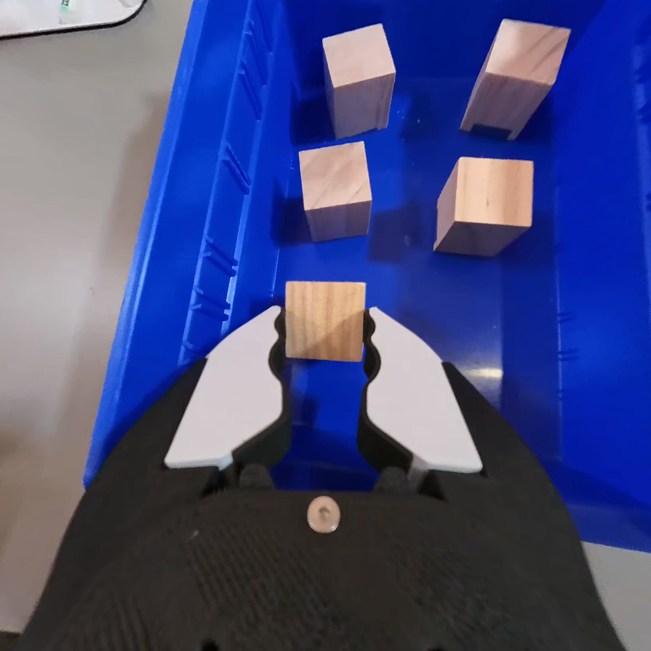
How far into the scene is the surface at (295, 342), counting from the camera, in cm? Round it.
14 cm.

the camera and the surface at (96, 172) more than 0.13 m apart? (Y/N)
Y.

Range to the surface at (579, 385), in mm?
151 mm.

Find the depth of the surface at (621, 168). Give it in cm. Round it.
14 cm.

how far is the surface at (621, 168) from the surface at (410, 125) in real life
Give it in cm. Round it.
13 cm.

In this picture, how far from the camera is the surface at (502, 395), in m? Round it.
0.17 m.

